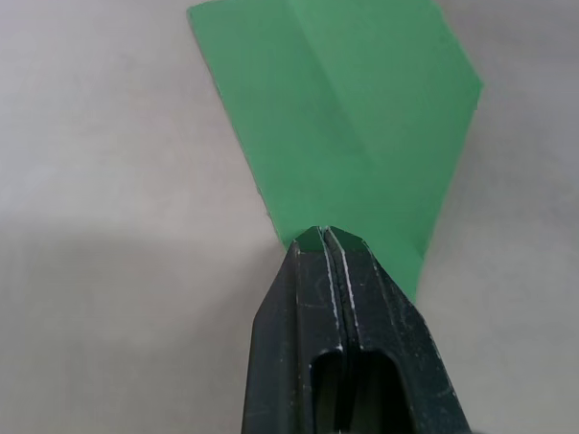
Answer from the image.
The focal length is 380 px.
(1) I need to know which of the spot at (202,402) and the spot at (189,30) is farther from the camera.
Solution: spot at (189,30)
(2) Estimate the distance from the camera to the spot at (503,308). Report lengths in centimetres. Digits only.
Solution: 11
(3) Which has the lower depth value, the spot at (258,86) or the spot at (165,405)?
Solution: spot at (165,405)
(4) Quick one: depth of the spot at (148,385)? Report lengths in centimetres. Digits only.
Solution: 9
